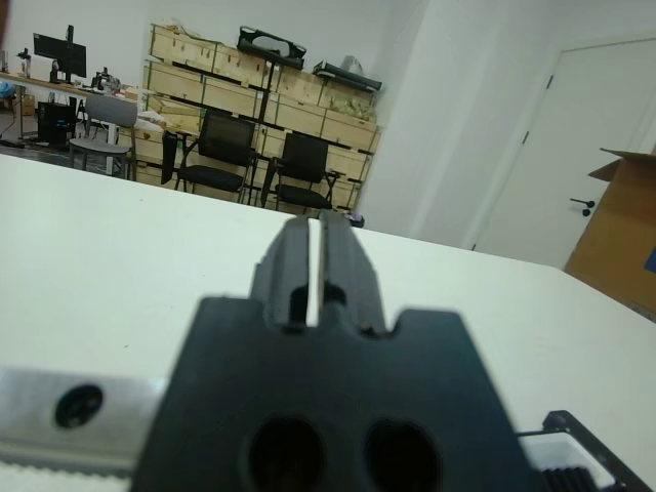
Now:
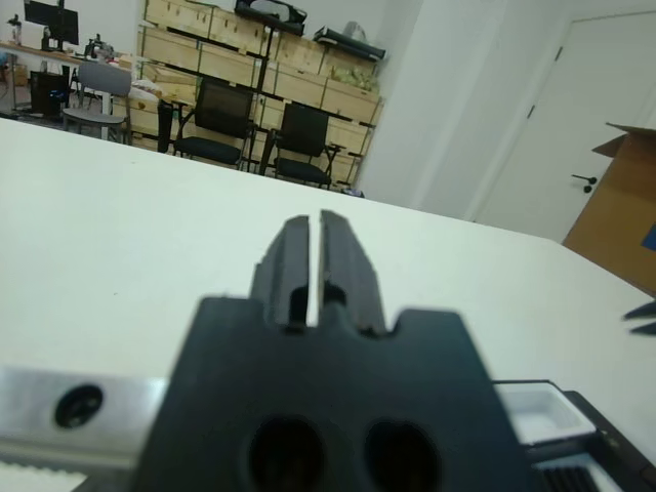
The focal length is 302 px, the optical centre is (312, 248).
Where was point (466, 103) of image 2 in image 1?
[462, 130]
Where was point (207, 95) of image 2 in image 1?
[210, 126]
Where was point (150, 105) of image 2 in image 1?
[155, 135]
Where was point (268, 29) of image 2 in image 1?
[269, 63]
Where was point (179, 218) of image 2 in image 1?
[187, 258]
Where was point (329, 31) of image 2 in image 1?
[327, 65]
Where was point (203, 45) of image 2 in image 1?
[207, 79]
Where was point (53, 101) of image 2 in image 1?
[60, 131]
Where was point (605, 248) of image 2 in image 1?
[607, 272]
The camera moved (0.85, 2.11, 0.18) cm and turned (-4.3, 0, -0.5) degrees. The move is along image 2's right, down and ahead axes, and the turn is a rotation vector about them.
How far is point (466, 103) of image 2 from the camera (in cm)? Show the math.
In image 1: (462, 130)
Lens distortion: small
Corrected for the turn = (462, 130) rotated by (4.3, 0, 0.5) degrees = (468, 104)
Disparity in x = 468 - 466 = 2 px, too small to triangulate
Depth by eye ≈ 292.6 cm
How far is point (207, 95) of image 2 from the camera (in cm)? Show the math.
In image 1: (210, 126)
Lens distortion: small
Corrected for the turn = (210, 126) rotated by (4.3, 0, 0.5) degrees = (208, 98)
Disparity in y = 98 - 95 = 3 px, too small to triangulate
Depth by eye ≈ 291.4 cm
